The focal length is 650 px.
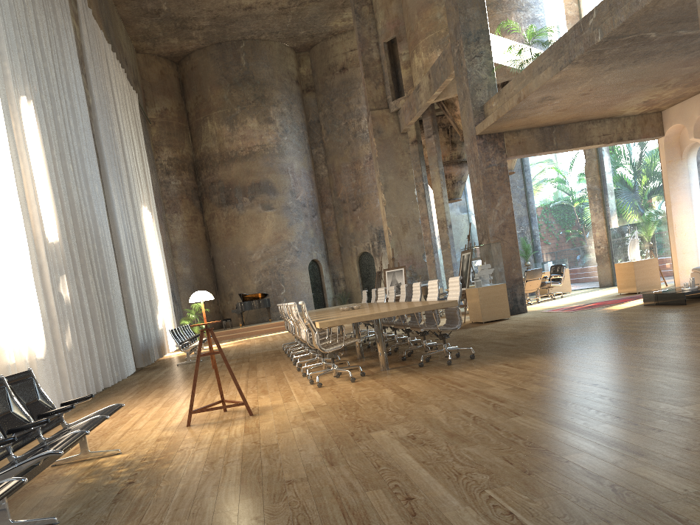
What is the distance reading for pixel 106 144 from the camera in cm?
1516

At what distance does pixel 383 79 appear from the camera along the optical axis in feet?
69.4

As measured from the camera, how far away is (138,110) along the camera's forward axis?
22370 millimetres

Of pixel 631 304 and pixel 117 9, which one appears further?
pixel 117 9

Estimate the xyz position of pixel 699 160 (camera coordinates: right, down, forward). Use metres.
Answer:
(17.51, -5.04, 33.45)

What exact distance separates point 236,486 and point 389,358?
5.65 metres

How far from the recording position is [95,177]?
13333mm

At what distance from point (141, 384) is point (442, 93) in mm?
11137

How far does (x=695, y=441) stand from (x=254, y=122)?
988 inches

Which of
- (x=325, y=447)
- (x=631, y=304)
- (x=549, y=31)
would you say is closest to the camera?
(x=325, y=447)

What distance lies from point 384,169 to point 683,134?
8.78m

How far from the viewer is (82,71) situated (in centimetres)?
1489

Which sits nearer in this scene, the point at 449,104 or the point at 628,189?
the point at 449,104

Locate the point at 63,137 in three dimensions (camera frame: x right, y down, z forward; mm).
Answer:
(-4861, -2098, 11332)

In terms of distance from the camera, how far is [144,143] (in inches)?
942

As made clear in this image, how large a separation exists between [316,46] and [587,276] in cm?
1850

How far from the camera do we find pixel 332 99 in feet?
93.1

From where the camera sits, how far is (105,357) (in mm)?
10799

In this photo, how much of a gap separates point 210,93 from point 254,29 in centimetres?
299

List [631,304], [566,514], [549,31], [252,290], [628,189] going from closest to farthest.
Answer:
[566,514], [631,304], [549,31], [252,290], [628,189]

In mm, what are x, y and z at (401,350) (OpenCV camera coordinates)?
(814, 1388, 10131)

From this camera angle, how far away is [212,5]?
2376 centimetres

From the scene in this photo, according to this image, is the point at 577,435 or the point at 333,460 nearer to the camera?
the point at 577,435
